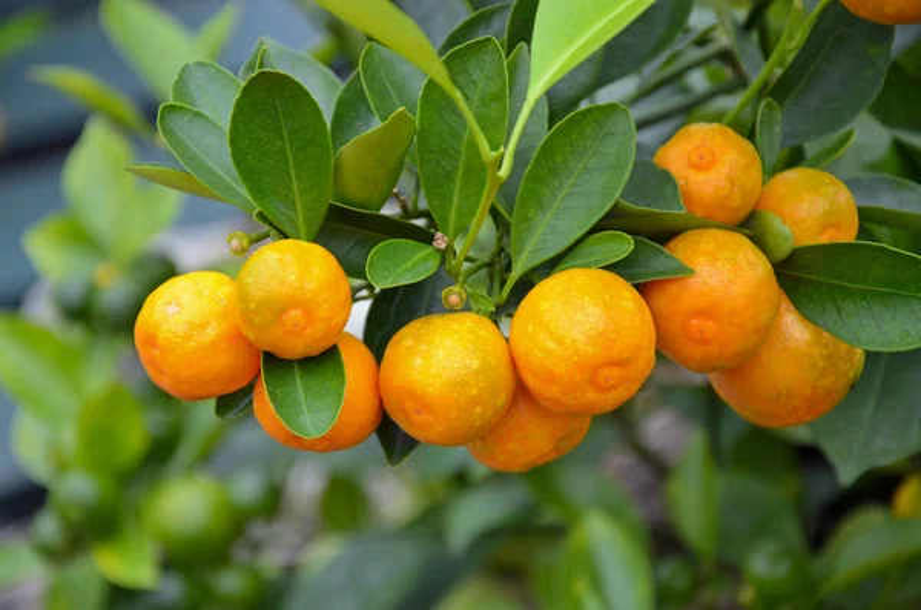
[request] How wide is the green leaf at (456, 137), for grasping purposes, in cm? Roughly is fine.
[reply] 2 cm or so.
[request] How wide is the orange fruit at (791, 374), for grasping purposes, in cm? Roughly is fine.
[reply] 4 cm or so.
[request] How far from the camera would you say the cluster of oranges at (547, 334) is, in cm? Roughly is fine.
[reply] Close to 36 cm.
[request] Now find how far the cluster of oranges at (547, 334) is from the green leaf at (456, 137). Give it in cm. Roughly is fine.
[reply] Estimated: 6 cm.
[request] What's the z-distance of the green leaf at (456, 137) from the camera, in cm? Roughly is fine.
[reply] I'd say 39 cm.
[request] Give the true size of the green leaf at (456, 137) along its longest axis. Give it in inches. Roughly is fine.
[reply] Best guess, 2 in.
